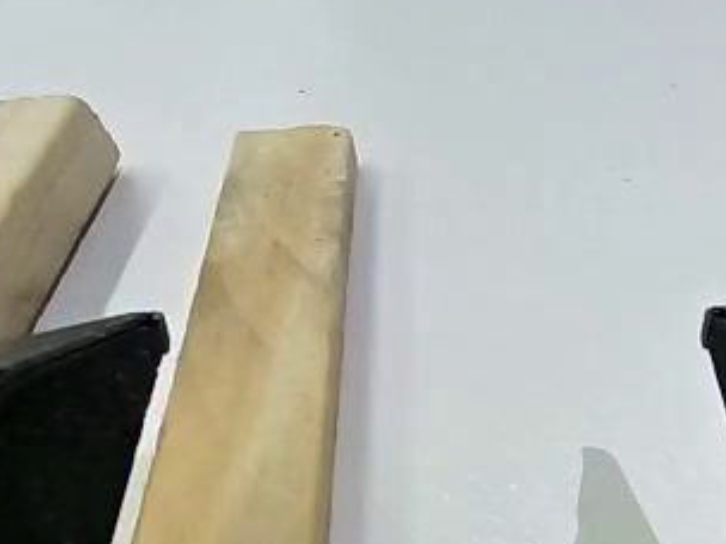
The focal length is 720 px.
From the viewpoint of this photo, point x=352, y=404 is 131 millimeters away.
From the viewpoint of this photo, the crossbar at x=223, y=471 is 106 millimeters away.
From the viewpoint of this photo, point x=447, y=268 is 149 millimeters away.
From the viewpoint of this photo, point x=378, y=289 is 147 millimeters away.
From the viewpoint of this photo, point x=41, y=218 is 143 millimeters away.
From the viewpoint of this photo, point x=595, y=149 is 169 millimeters away.
